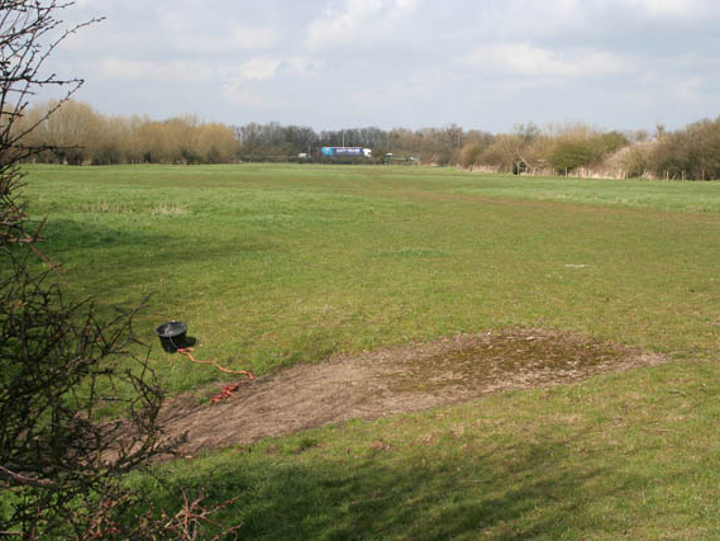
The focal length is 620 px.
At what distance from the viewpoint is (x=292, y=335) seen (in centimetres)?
1068

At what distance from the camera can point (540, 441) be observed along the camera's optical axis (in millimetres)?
6374

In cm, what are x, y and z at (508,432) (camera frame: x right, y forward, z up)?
(157, 662, -172)

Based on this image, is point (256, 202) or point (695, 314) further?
point (256, 202)

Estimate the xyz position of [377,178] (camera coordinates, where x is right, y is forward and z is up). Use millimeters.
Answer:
(2144, 75619, 11226)

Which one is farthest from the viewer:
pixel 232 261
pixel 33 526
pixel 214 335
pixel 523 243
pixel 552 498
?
pixel 523 243

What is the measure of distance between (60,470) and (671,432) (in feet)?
19.4

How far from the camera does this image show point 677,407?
7.13 metres

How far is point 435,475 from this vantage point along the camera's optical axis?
574cm

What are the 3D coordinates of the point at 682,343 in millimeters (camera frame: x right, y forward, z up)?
(5066, 9759, -1152)

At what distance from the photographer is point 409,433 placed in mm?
6737

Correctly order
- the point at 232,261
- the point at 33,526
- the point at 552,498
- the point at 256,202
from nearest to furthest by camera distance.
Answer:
1. the point at 33,526
2. the point at 552,498
3. the point at 232,261
4. the point at 256,202

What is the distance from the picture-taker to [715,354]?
9.16 m

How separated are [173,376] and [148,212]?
22.2 metres

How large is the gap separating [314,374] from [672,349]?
216 inches

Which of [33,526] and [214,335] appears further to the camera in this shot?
[214,335]

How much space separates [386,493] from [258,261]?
1284 cm

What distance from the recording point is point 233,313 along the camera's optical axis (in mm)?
12062

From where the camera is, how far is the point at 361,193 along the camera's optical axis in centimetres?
4741

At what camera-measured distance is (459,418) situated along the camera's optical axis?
23.3ft

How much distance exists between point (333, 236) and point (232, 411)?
16298 mm

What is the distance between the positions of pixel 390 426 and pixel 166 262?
38.4 feet

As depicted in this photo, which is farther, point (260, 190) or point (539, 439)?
point (260, 190)
